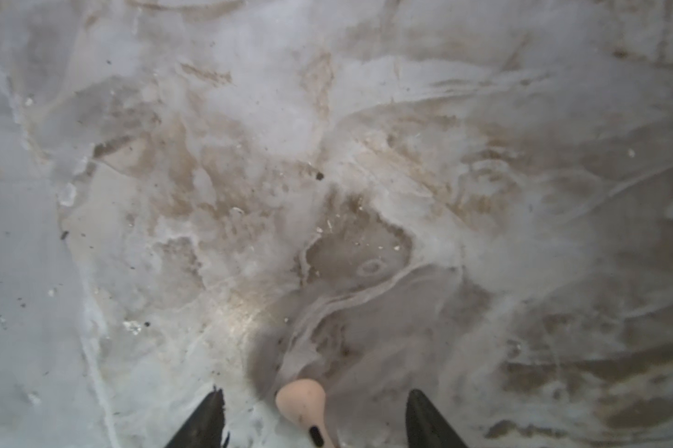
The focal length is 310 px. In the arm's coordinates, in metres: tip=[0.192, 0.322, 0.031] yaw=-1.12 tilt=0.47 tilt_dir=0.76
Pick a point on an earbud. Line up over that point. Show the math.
Earbud: at (300, 405)
Going straight down, the gripper lands at: (318, 383)
Offset right in the image ~ -0.005 m
Offset up in the image ~ -0.006 m
Image right, in the arm's axes = (cos(yaw), sin(yaw)) = (cos(-1.12), sin(-1.12)) = (0.436, -0.900)
Image up, in the arm's axes = (-sin(yaw), cos(yaw)) = (0.900, 0.436)
Move = offset right * image right + offset up * image up = -0.005 * (0.436, -0.900) + (-0.006) * (0.900, 0.436) = (-0.008, 0.002) m
New position = tip + move = (0.192, 0.322) + (-0.008, 0.002) = (0.184, 0.324) m
Length of the move = sqrt((-0.008)**2 + 0.002**2) = 0.008 m
Lined up to begin with (within 0.02 m)? 0.008 < 0.02, so yes
